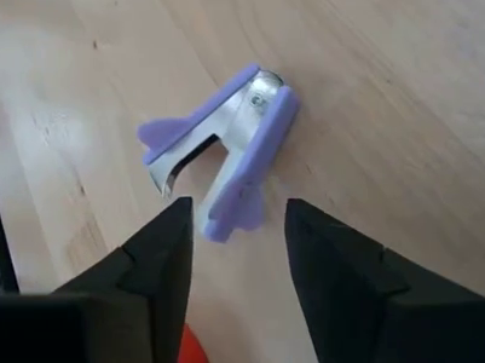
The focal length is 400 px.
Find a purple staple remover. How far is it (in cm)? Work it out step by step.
Position in the image: (244, 119)
Edge pixels: (206, 105), (263, 208)
Size in pixels = √((263 - 206)² + (208 - 105)²) = 118 px
Physical size ≈ 4.0 cm
Distance from the camera = focal length × physical size / size in pixels = 400 × 4.0 / 118 = 13.6 cm
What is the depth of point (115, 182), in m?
0.186
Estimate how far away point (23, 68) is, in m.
0.258
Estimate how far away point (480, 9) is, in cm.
9.7
